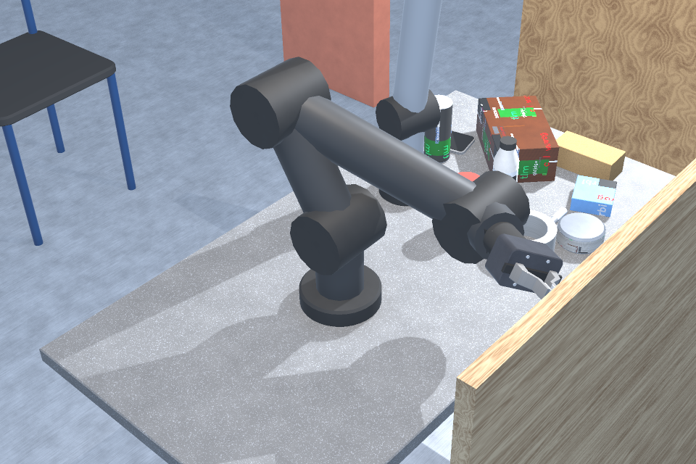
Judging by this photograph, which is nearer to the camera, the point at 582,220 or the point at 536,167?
the point at 582,220

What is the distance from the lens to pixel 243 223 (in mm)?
1782

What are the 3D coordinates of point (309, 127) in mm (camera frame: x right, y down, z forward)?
(-58, -157, 1424)

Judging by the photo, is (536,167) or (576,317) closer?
(576,317)

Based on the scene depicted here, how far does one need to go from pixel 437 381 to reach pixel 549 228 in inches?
15.38

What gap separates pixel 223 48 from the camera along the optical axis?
4020 mm

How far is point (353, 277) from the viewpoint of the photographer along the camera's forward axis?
1532 mm

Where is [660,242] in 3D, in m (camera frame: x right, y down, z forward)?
(0.328, 0.011, 1.001)

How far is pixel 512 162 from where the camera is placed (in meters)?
1.744

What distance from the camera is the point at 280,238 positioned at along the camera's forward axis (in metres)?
1.743

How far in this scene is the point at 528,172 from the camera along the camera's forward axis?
73.23 inches

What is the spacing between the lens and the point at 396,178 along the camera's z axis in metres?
1.434

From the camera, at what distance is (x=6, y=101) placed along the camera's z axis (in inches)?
108.48

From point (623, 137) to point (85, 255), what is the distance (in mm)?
1626

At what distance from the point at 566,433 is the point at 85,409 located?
167.8 cm

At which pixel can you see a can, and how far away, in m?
[580,233], 1.685 m

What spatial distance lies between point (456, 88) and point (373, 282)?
2.253m

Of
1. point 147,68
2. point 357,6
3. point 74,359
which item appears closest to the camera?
point 74,359
